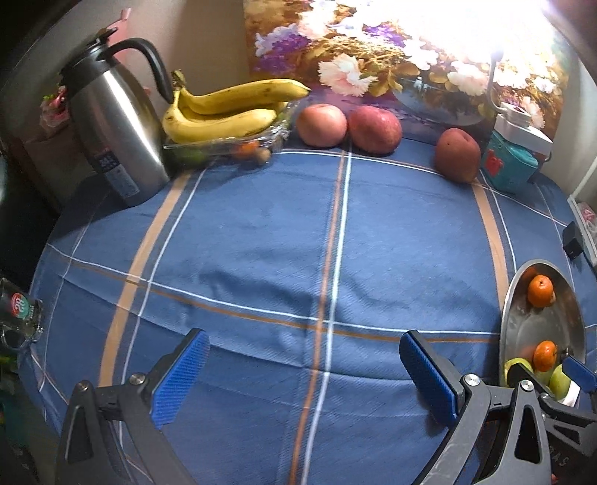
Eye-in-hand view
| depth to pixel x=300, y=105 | 29.1 centimetres. |
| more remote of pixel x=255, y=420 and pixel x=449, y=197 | Pixel x=449, y=197. |
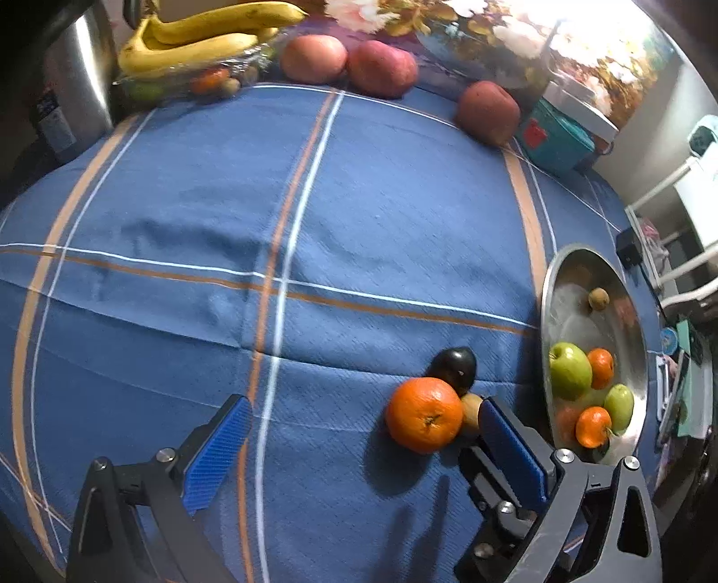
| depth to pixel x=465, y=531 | 13.2 centimetres. |
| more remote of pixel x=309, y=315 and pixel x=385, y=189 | Pixel x=385, y=189. |
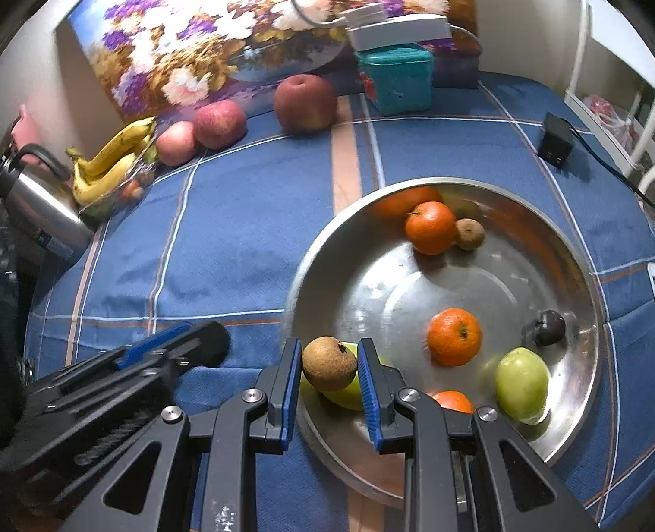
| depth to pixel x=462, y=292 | 18.0 centimetres. |
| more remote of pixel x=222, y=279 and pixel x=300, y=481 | Pixel x=222, y=279. |
